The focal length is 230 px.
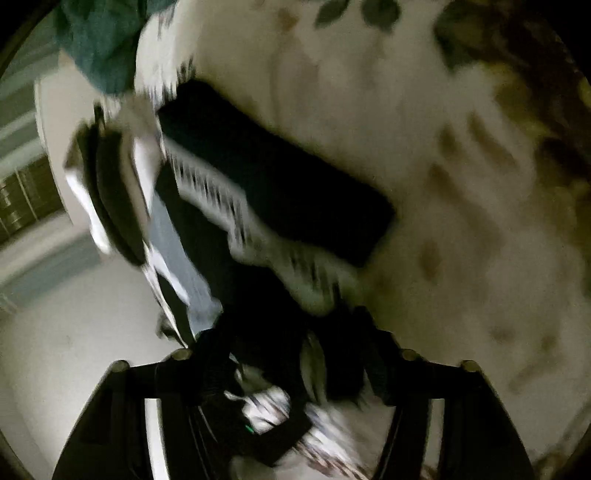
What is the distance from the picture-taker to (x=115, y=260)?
5.387 ft
